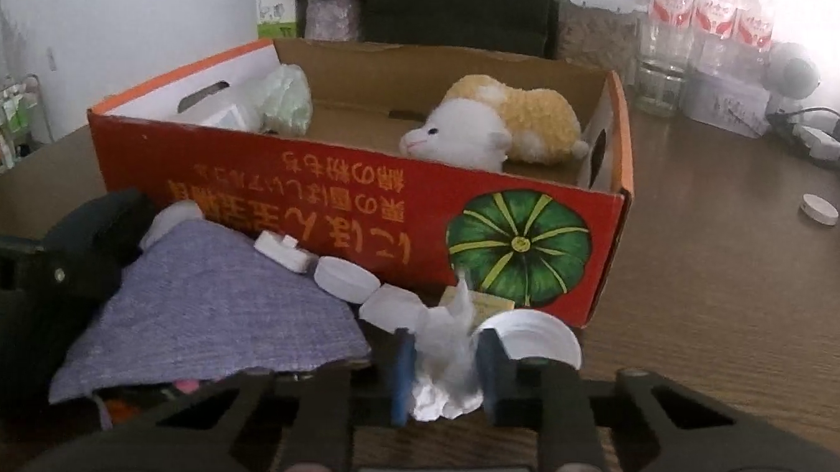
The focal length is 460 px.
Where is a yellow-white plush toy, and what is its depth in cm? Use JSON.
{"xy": [542, 122], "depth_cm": 31.3}
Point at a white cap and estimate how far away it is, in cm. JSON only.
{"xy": [816, 206], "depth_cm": 31.6}
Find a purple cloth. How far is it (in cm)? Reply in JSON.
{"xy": [200, 308], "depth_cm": 16.1}
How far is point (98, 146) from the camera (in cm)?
24.6
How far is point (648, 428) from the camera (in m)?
0.07
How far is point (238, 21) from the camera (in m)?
0.81
